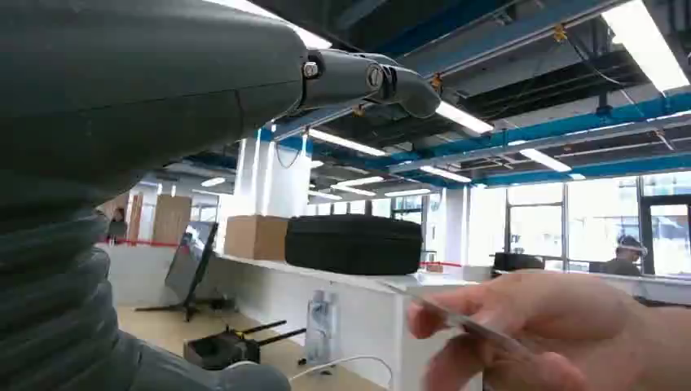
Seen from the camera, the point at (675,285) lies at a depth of 68.6 in.
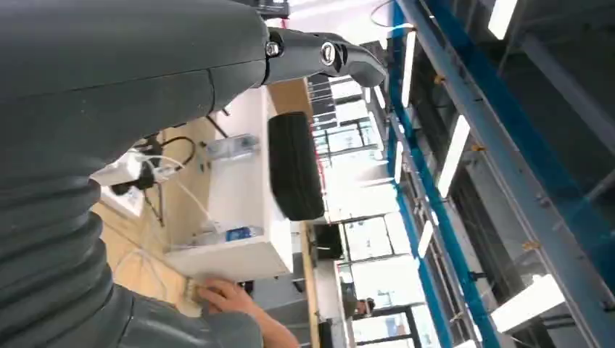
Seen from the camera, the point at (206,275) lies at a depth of 29.7 in.
